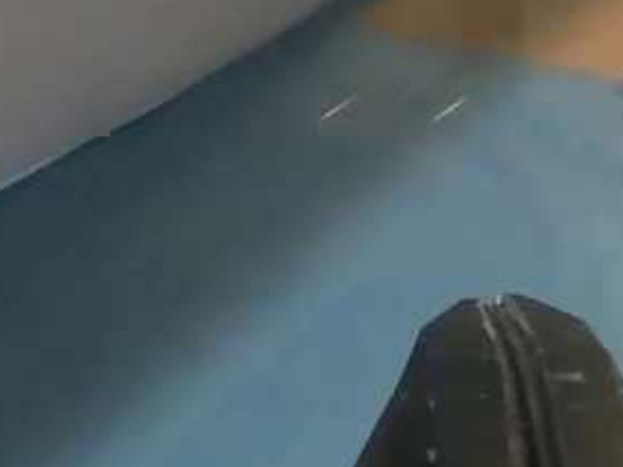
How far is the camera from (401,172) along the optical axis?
0.401 m

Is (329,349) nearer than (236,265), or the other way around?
(329,349)

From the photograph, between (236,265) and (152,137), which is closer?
(236,265)

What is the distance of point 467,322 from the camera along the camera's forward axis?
86 millimetres

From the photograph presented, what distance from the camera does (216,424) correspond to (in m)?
0.307

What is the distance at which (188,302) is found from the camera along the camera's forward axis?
1.204 ft

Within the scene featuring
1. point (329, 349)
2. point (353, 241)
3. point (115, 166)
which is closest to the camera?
point (329, 349)

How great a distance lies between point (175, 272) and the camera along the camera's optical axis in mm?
387

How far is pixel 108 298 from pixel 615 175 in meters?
0.223

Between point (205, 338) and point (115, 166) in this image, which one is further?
point (115, 166)

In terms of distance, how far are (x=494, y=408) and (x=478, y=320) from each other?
0.62 inches

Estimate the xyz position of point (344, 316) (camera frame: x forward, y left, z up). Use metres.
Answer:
(0.334, -0.013, -0.032)

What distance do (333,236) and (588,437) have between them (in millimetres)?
309

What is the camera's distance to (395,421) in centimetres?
7.6

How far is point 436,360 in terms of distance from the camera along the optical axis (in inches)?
3.12

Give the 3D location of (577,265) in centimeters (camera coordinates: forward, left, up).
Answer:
(31.9, -10.1, -1.2)

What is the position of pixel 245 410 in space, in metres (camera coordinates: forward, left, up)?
(0.309, 0.023, -0.063)

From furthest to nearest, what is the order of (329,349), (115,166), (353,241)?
(115,166) > (353,241) > (329,349)

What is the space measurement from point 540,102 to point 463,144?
47 millimetres

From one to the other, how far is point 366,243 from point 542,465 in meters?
0.301

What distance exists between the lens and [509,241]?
0.341m

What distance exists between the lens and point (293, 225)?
39.2 centimetres

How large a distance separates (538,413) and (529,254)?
0.269m
